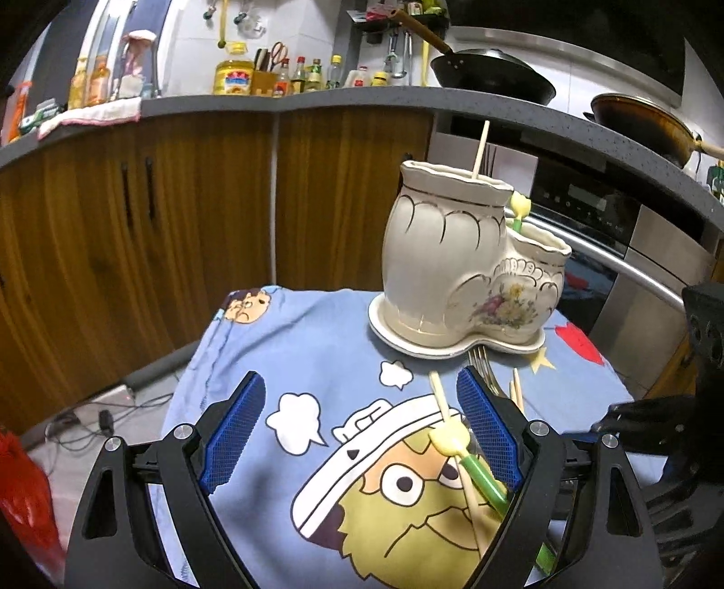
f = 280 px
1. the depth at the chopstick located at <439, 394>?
20.0cm
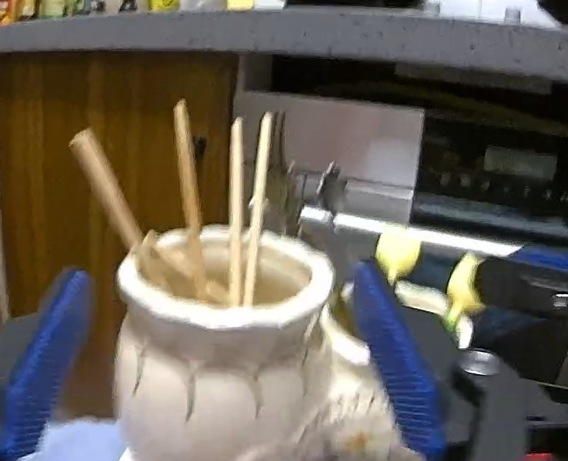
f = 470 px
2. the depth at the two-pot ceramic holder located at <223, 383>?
16.0cm
